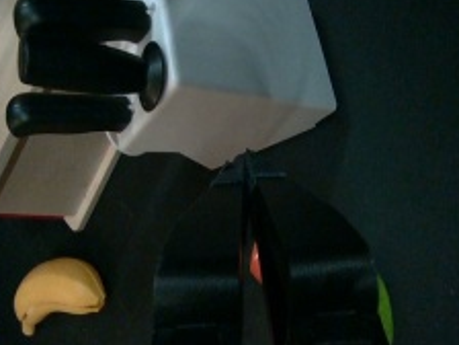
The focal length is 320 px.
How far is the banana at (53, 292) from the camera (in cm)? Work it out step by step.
True span ~ 8.0 cm
Endpoints: (15, 306), (98, 276)
Apparent span = sqrt((98 - 15)**2 + (306 - 276)**2) = 88 px
Depth = focal length * true span / apparent span = 320 * 8.0 / 88 = 29.1 cm
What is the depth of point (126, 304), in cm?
28.3
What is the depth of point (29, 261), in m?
0.323
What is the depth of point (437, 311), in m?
0.210
